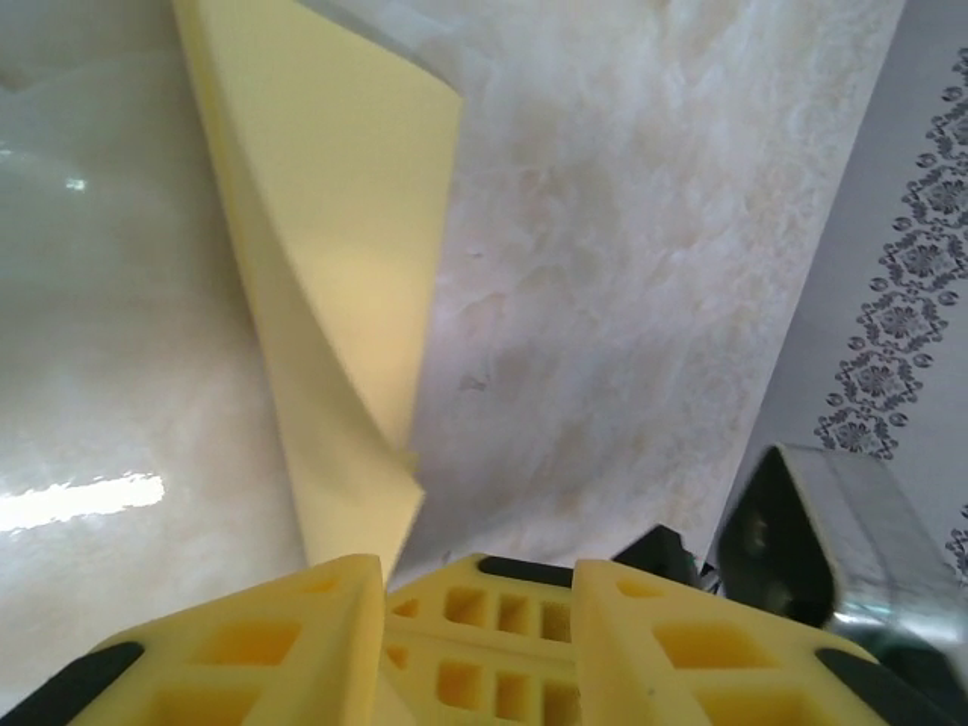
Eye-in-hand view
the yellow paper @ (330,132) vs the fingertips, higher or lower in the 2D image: higher
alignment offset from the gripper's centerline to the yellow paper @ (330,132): 3.3 centimetres left; 6.1 centimetres up
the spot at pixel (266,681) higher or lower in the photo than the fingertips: lower
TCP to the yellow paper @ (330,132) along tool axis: 7.0 centimetres
